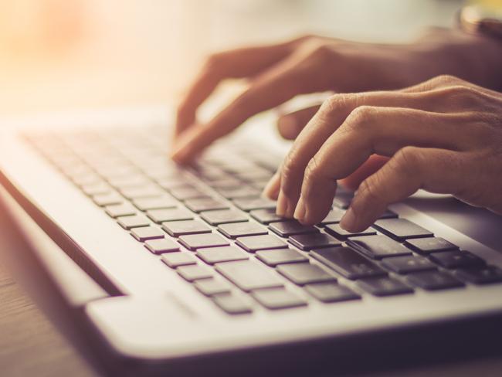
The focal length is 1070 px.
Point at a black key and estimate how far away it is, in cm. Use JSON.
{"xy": [347, 263], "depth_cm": 39.0}
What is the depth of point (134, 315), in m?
0.346
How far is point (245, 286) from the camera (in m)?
0.365
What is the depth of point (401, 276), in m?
0.382
